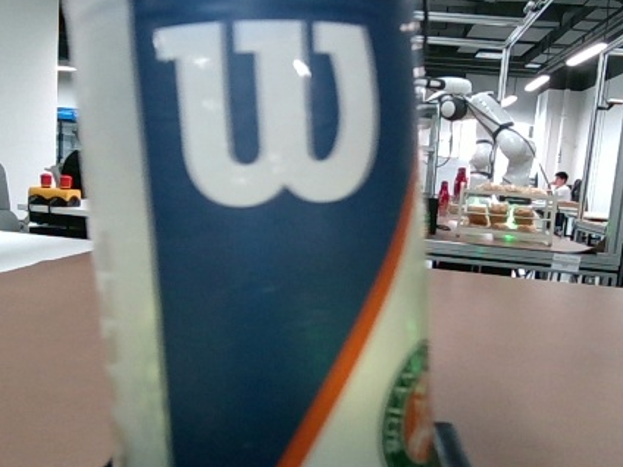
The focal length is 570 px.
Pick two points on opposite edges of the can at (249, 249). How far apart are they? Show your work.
True size ≈ 5.4 cm
Opposite edges: (96, 255), (422, 243)
Apparent size = √((422 - 96)² + (255 - 243)²) = 326 px
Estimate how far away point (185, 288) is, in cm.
8.5
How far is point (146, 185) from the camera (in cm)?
8.4
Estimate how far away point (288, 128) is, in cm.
8.3
